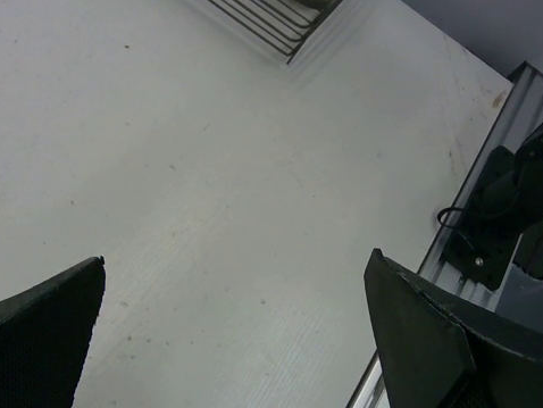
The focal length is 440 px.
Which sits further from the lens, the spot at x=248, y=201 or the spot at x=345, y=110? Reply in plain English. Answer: Measured from the camera, the farther of the spot at x=345, y=110 and the spot at x=248, y=201 is the spot at x=345, y=110.
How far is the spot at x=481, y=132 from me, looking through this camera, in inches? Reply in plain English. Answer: The depth of the spot at x=481, y=132 is 23.9 inches.
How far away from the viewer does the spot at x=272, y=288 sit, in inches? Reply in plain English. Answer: The spot at x=272, y=288 appears at a camera distance of 16.7 inches.
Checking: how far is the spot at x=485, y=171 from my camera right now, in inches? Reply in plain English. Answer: The spot at x=485, y=171 is at a depth of 22.3 inches.
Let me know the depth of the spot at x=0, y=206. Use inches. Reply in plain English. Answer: The spot at x=0, y=206 appears at a camera distance of 14.9 inches.
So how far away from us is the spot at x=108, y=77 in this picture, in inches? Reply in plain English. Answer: The spot at x=108, y=77 has a depth from the camera of 18.4 inches.
